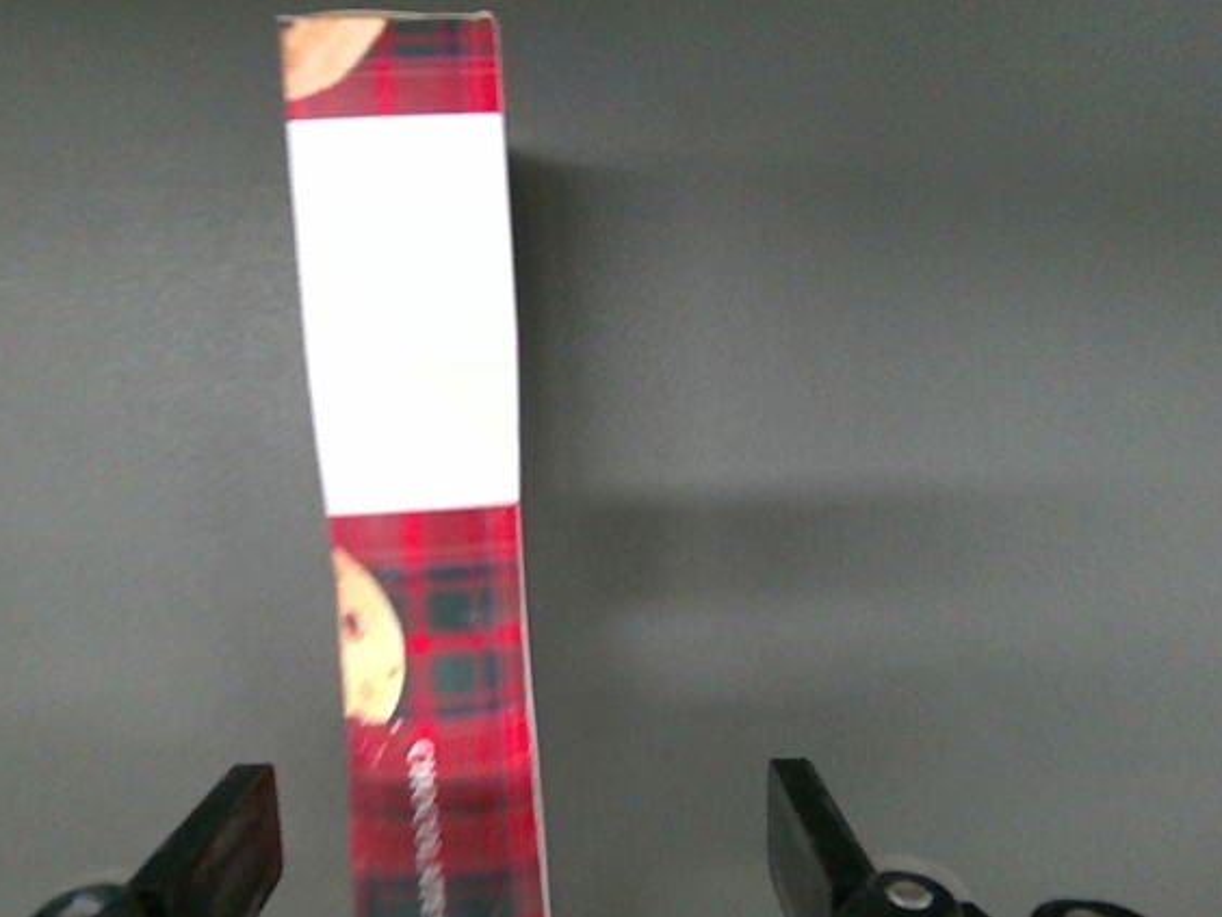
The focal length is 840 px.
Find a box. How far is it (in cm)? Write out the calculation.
Pixel: (410, 395)
Opposite edges: (328, 515), (520, 502)
Apparent size = √((520 - 328)² + (515 - 502)²) = 192 px
Physical size ≈ 3.7 cm
Depth = focal length · physical size / apparent size = 840 · 3.7 / 192 = 16.2 cm
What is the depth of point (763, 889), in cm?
26.5
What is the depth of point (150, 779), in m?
0.249
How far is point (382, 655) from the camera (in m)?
0.163
